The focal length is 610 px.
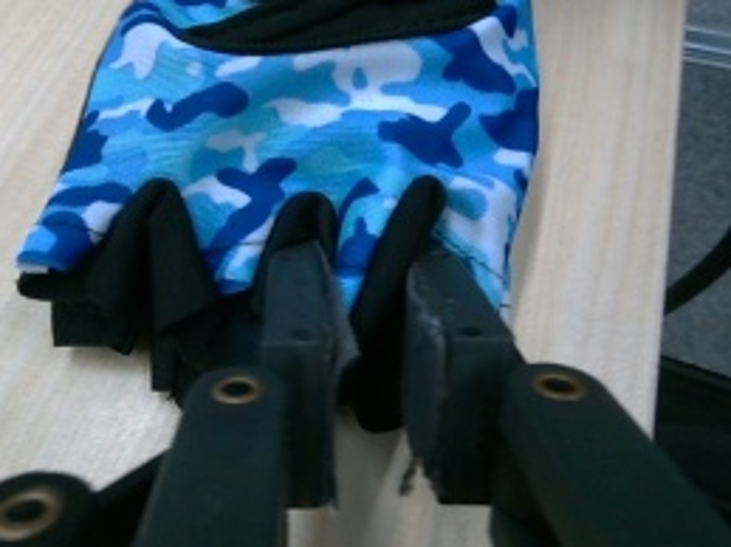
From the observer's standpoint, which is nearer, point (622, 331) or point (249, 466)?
point (249, 466)

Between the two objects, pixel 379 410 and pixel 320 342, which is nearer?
pixel 320 342

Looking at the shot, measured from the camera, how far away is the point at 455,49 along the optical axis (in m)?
0.114

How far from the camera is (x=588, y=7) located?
0.159 metres

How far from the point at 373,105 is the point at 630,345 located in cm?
6.6

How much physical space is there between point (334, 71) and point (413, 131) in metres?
0.018

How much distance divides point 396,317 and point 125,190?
0.153ft

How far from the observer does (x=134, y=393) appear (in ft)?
0.356

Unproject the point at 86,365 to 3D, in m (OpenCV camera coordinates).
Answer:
(-0.052, 0.017, 0.110)

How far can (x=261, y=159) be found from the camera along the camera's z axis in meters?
0.111

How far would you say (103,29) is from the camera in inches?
5.77

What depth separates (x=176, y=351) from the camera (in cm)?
9.1

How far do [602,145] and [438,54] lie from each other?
48mm

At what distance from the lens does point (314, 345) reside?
0.068m

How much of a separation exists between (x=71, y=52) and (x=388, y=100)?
8.4 centimetres

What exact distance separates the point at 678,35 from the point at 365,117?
94 mm

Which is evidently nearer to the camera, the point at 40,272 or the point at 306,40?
the point at 40,272

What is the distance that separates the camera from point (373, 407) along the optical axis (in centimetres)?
9.6

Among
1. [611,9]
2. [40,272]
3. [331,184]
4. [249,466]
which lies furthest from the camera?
[611,9]

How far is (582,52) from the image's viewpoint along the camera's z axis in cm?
15.2

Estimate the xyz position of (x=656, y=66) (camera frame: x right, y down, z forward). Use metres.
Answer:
(0.069, -0.050, 0.151)

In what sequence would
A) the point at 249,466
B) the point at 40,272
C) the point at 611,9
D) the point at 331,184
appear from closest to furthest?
the point at 249,466
the point at 40,272
the point at 331,184
the point at 611,9

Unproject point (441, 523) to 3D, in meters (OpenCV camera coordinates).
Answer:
(0.012, 0.041, 0.104)
